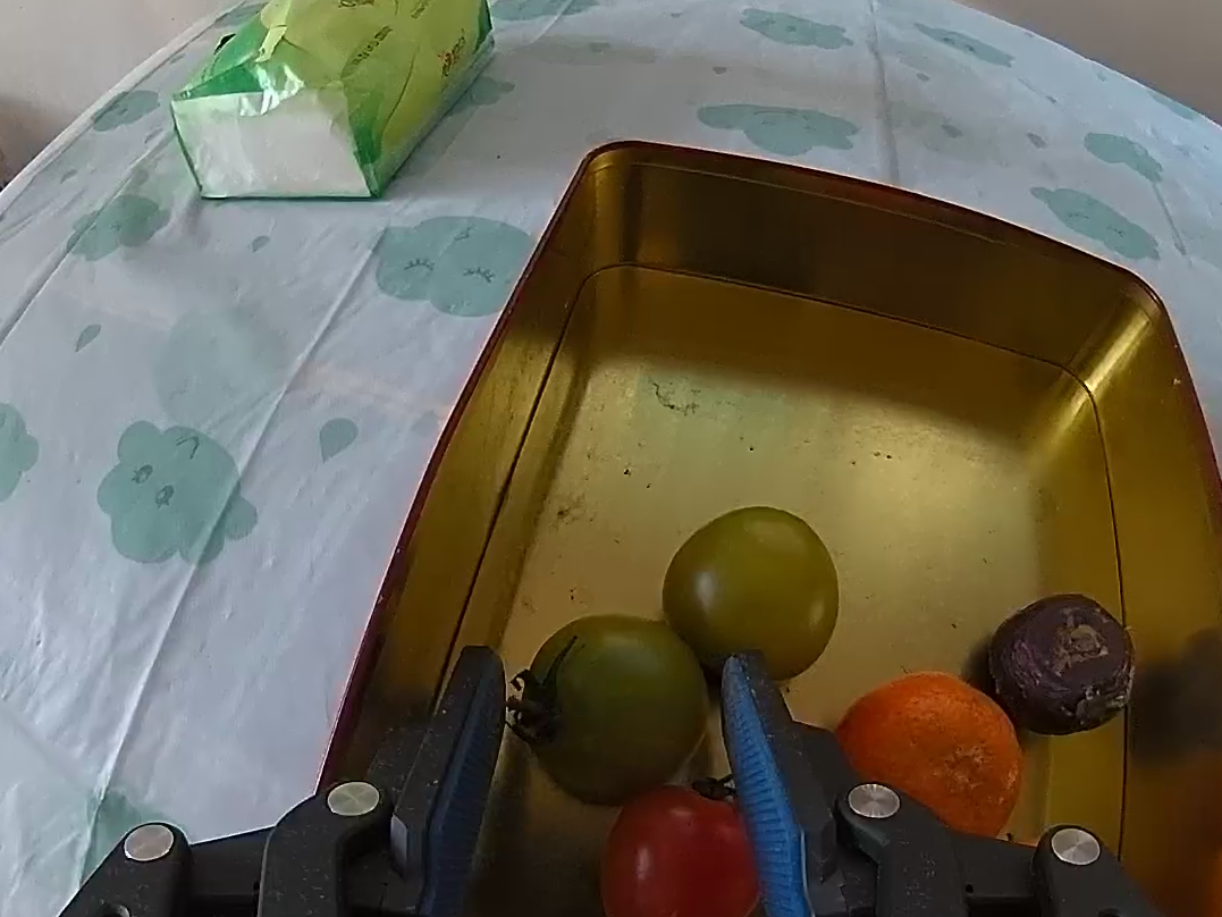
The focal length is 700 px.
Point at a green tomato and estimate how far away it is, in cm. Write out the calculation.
Location: (753, 579)
Endpoints: (665, 578), (837, 602)
Size in the image = sqrt((837 - 665)^2 + (602 - 578)^2) = 174 px
Actual size: about 3.6 cm
Distance = focal length * actual size / size in the image = 700 * 3.6 / 174 = 14.5 cm
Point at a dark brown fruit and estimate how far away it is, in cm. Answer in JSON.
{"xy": [1062, 661], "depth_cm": 13.0}
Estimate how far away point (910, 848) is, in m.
0.066
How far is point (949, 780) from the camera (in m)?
0.110
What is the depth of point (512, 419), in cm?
16.7
